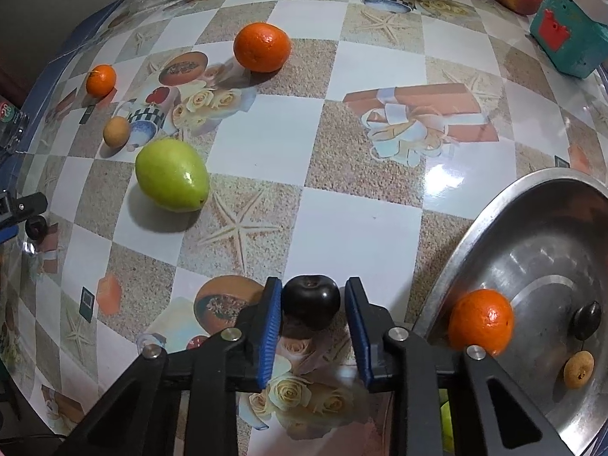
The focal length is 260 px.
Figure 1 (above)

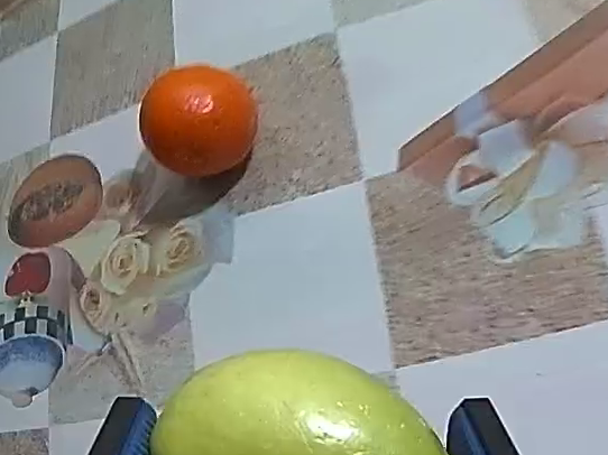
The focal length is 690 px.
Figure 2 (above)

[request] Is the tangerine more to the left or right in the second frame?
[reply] left
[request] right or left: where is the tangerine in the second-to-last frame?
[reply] right
